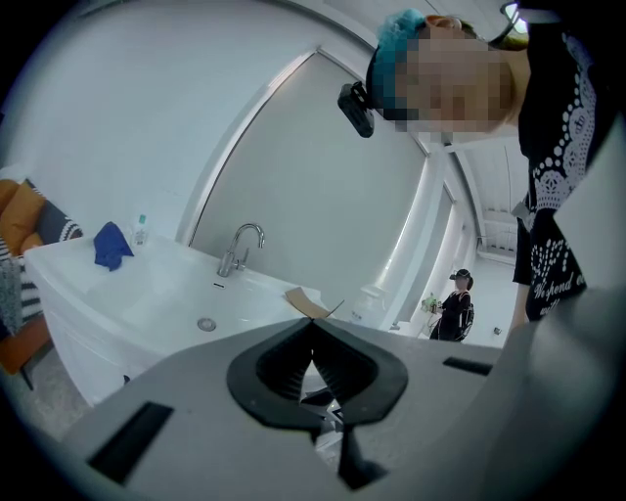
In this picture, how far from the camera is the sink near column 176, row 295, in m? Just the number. 0.409
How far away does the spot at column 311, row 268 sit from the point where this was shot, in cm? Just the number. 101.4
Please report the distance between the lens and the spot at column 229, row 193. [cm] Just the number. 72.5
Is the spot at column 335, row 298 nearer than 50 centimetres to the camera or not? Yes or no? no
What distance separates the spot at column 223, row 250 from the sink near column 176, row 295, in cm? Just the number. 39.0
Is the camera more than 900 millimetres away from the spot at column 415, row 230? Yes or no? yes
